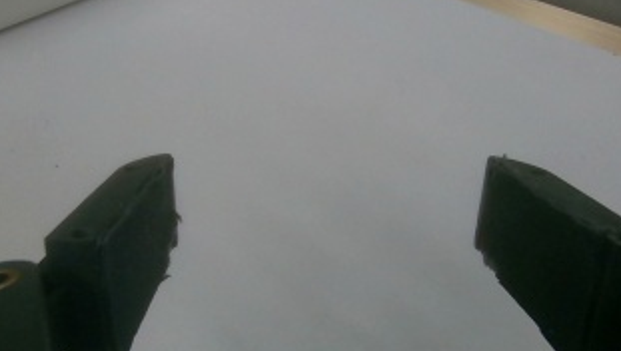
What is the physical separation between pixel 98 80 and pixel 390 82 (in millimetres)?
202

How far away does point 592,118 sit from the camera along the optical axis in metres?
0.287

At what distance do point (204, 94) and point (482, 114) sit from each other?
0.183m

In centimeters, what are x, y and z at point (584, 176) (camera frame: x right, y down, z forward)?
(15.4, 0.0, 25.3)

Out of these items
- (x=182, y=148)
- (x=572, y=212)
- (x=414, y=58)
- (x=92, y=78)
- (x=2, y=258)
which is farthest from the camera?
(x=414, y=58)

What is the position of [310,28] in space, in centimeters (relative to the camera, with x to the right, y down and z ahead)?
(0.0, -11.8, 34.4)

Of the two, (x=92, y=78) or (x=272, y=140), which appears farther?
(x=92, y=78)

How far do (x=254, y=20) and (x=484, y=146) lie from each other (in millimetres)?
203

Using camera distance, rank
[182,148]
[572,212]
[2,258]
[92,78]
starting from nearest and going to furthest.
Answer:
1. [572,212]
2. [2,258]
3. [182,148]
4. [92,78]

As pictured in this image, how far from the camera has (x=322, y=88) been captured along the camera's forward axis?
29.6cm

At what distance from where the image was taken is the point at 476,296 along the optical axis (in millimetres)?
203

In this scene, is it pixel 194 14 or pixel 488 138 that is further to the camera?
pixel 194 14

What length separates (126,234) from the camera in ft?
0.231

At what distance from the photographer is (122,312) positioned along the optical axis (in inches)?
2.73

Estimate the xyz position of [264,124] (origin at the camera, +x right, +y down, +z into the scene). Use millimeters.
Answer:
(-29, -32, 269)

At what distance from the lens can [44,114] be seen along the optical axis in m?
0.264

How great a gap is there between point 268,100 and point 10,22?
0.717 feet

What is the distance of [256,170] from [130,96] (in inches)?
4.21

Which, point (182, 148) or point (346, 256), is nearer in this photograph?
point (346, 256)

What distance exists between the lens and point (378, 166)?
25.2cm

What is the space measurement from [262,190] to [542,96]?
0.204m

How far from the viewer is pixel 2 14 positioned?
0.309 meters

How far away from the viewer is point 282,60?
31.4cm
